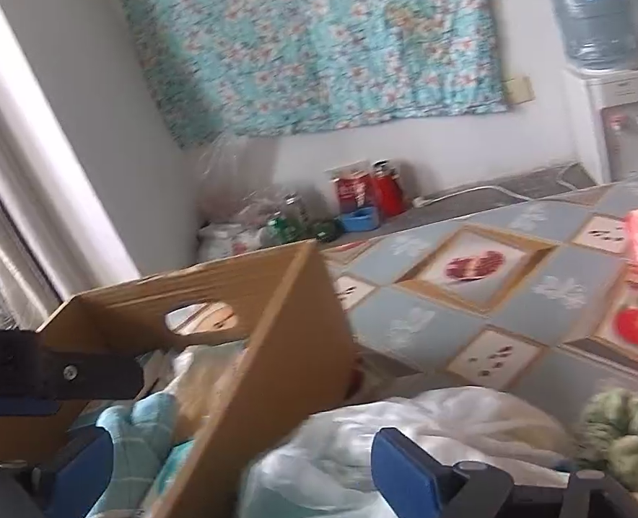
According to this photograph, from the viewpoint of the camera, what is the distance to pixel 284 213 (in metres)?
1.981

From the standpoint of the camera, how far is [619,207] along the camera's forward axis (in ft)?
1.735

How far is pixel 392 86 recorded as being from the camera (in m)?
1.790

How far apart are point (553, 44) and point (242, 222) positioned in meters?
1.278

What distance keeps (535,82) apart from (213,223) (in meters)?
1.308

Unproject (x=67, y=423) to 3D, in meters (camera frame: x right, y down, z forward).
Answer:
(-0.251, 0.163, 0.484)

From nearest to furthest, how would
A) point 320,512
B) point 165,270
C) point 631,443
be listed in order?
point 320,512 < point 631,443 < point 165,270

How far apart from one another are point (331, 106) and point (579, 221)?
1.443 m

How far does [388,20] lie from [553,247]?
1399mm

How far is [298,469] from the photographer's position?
0.762 feet

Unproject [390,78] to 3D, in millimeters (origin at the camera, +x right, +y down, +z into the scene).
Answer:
(255, -615, 1777)

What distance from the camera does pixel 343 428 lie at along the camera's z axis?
26.6 centimetres

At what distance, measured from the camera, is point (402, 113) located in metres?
1.829

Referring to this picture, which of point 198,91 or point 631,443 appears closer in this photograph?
point 631,443

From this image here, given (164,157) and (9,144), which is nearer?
(9,144)

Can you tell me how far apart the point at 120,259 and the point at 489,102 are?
4.374 ft

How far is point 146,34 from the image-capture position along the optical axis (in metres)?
1.873

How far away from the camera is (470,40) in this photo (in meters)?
1.640

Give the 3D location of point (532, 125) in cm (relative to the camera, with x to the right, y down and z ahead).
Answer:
(74.6, -46.8, 174.2)

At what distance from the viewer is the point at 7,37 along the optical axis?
1362 millimetres

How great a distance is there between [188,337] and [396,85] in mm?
1486

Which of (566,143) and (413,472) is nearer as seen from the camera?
(413,472)

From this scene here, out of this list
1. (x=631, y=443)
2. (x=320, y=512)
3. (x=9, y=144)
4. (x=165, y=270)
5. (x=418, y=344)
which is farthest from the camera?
(x=165, y=270)
